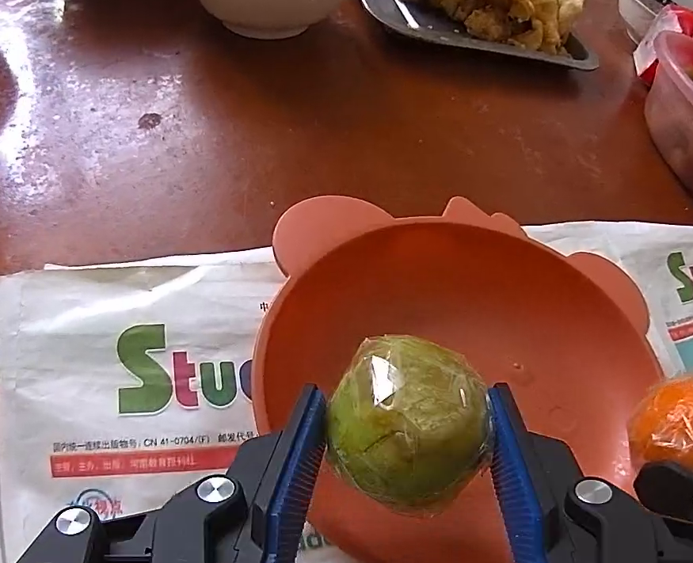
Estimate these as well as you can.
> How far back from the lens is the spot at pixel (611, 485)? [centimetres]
Approx. 7.3 centimetres.
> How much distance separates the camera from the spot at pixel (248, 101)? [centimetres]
Approx. 24.6 centimetres.
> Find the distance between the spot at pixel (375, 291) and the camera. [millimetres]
Approx. 180 millimetres.
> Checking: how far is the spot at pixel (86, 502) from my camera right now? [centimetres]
Approx. 12.9 centimetres.
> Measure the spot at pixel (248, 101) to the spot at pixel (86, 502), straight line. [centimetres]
Approx. 20.4 centimetres.
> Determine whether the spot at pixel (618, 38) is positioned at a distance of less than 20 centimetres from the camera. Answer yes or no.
No.
